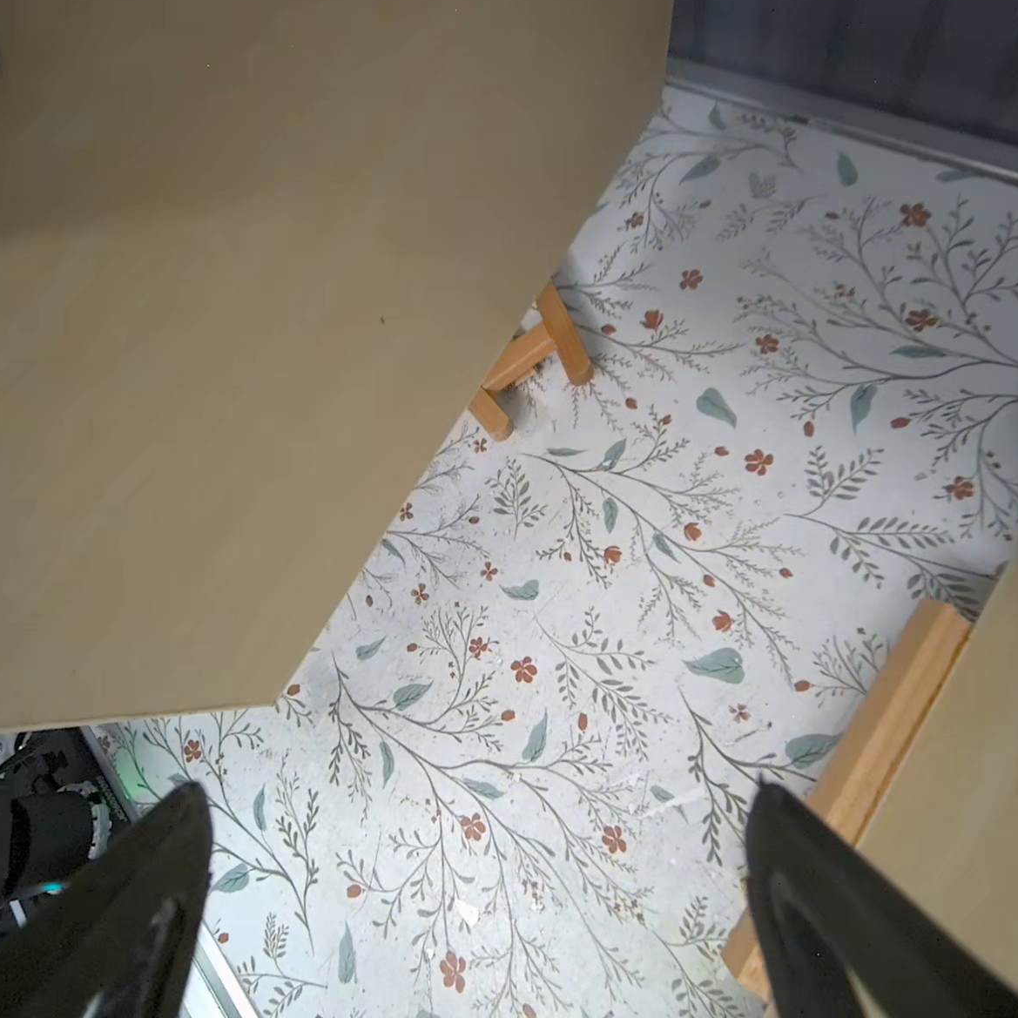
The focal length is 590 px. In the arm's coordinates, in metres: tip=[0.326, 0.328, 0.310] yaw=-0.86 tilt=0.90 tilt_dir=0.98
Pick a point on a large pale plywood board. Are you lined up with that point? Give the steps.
Large pale plywood board: pixel (82, 336)
Going straight down, the gripper lands at: (639, 771)
Error right in the picture ~ -0.094 m
Error up in the picture ~ 0.093 m
Picture right, in the arm's axes = (cos(yaw), sin(yaw)) = (cos(-0.86), sin(-0.86)) = (0.652, -0.758)
Picture up, in the arm's axes = (-sin(yaw), cos(yaw)) = (0.758, 0.652)
Move = error right * picture right + error up * picture up = -0.094 * (0.652, -0.758) + 0.093 * (0.758, 0.652) = (0.009, 0.132) m
Target = tip + move = (0.326, 0.328) + (0.009, 0.132) = (0.335, 0.460) m
Length of the move = sqrt(0.009**2 + 0.132**2) = 0.132 m
Lined up (within 0.02 m)? 0.132 >= 0.02, so no
